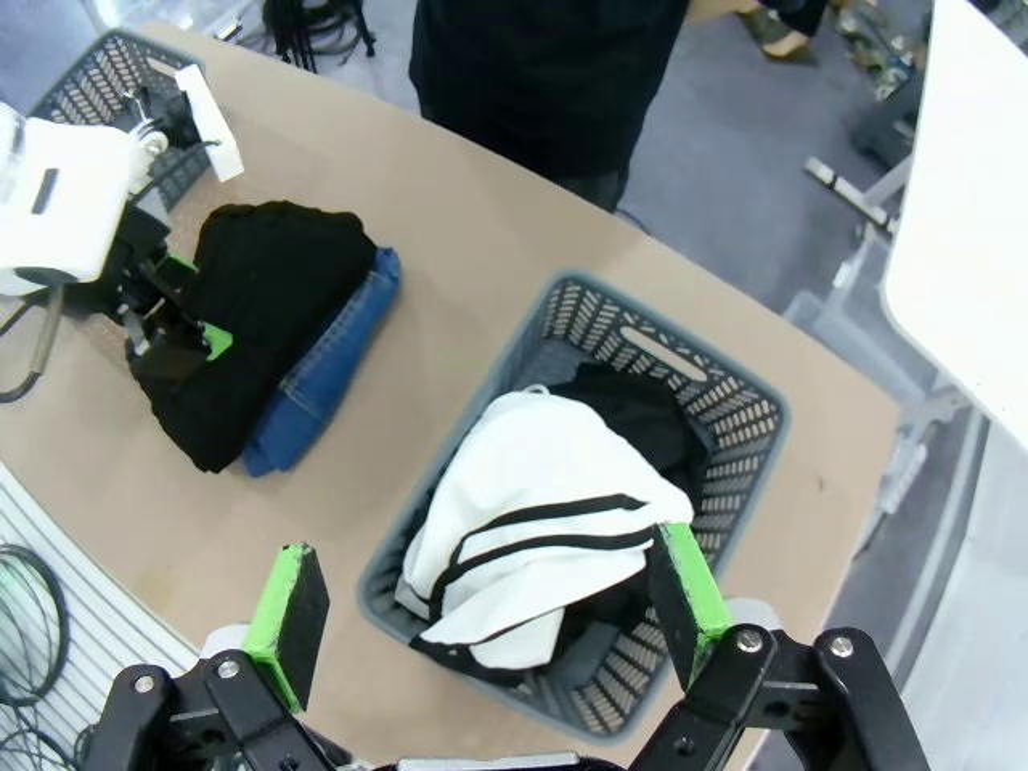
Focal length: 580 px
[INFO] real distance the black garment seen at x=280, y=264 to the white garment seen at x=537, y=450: 257 mm.
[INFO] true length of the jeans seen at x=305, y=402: 237 mm.
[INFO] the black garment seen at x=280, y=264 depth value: 445 mm.
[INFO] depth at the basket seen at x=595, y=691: 460 mm.
